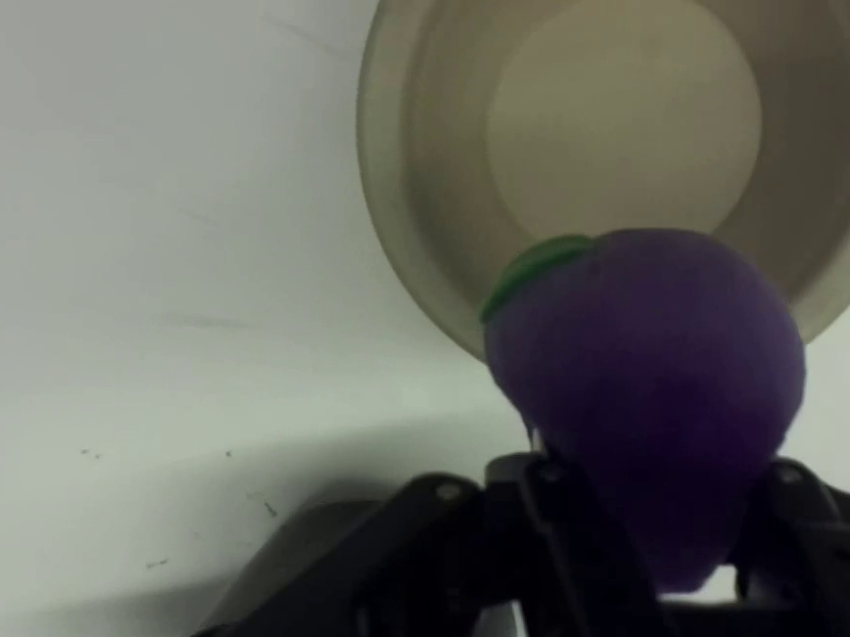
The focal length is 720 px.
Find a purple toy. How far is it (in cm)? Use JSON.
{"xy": [646, 350], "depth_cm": 12.8}
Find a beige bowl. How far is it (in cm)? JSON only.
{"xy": [725, 118], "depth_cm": 22.9}
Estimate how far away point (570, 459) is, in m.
0.13
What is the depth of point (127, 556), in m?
0.30
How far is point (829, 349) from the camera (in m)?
0.25
